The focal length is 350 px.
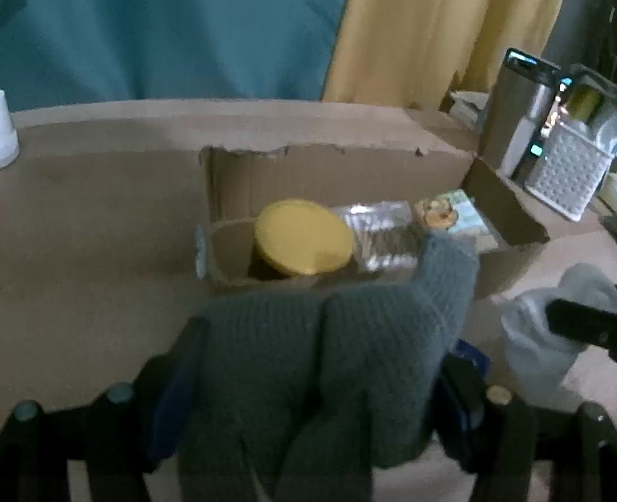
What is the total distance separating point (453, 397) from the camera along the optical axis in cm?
7.8

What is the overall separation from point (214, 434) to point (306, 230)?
130mm

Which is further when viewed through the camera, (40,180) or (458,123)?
(458,123)

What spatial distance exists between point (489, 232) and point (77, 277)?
30.1cm

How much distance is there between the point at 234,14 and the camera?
389 mm

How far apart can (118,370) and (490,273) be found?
25.9 cm

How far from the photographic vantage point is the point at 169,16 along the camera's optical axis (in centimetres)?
36.5

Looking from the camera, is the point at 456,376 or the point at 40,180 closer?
the point at 456,376

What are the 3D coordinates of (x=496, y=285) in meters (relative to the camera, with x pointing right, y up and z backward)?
(0.154, -0.029, -0.258)

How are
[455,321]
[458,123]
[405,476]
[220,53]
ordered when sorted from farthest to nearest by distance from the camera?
[458,123] > [220,53] > [405,476] > [455,321]

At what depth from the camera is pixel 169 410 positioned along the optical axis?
7.7cm

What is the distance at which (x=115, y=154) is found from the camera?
33.8 cm

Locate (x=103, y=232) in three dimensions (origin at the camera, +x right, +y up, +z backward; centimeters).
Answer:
(-17.0, 1.4, -25.6)

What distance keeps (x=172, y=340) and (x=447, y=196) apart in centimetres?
22.0

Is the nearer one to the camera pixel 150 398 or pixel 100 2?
pixel 150 398

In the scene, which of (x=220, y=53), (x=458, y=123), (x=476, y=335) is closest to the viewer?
(x=476, y=335)

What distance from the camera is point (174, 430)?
78 mm

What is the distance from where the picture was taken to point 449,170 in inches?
12.35

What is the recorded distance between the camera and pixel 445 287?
0.360ft

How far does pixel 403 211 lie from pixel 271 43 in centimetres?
33.7

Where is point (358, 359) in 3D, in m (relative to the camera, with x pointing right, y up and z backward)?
(0.013, -0.029, -0.090)

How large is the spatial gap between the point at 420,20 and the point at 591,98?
11.04 inches

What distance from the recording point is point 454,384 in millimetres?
81
